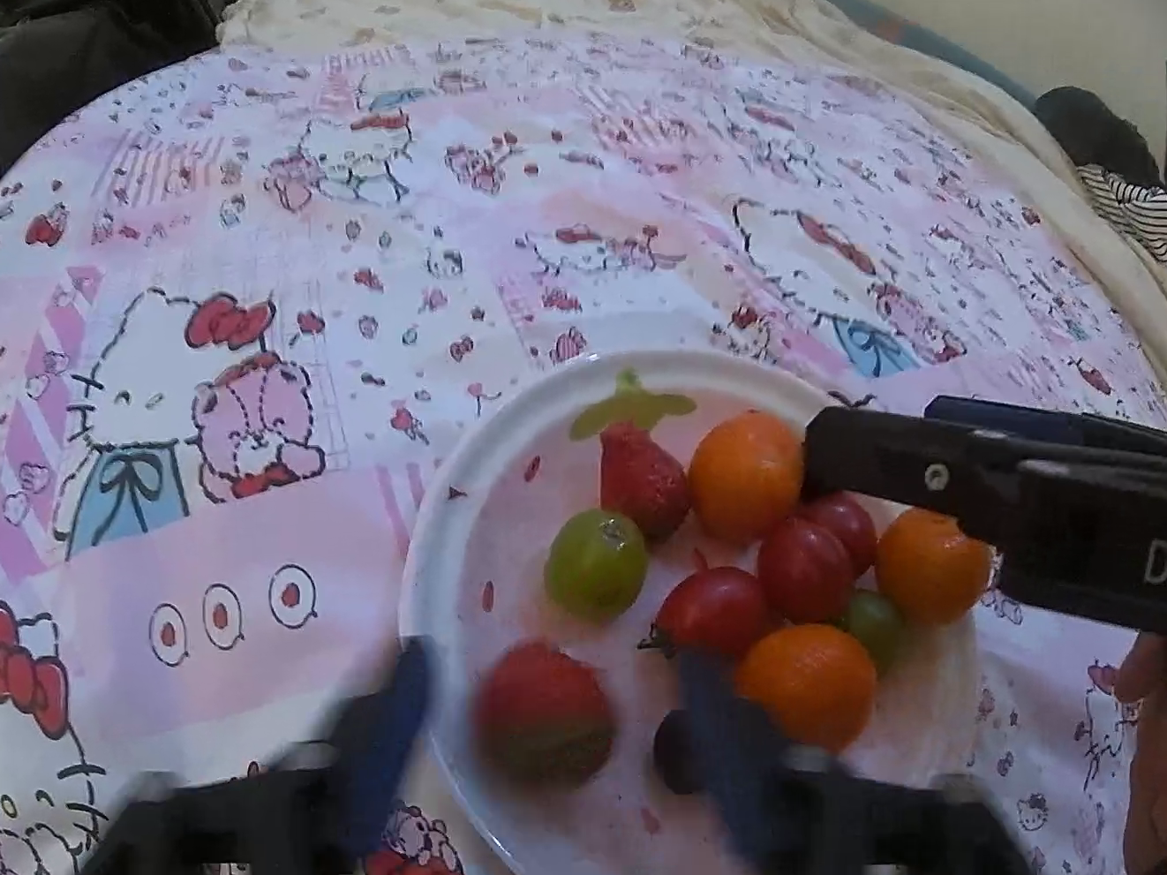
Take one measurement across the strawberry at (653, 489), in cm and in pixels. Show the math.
Physical span ~ 3.3 cm
Endpoints: (601, 453), (687, 514)
Span in pixels = sqrt((687 - 601)**2 + (514 - 453)**2) = 105 px
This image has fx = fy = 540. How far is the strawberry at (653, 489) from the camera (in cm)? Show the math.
Depth = focal length * physical span / span in pixels = 540 * 3.3 / 105 = 17.0 cm
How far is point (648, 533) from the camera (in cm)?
16.7
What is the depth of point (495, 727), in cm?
12.4
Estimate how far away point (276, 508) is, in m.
0.146
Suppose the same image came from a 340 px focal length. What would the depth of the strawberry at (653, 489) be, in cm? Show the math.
Depth = focal length * physical span / span in pixels = 340 * 3.3 / 105 = 10.7 cm
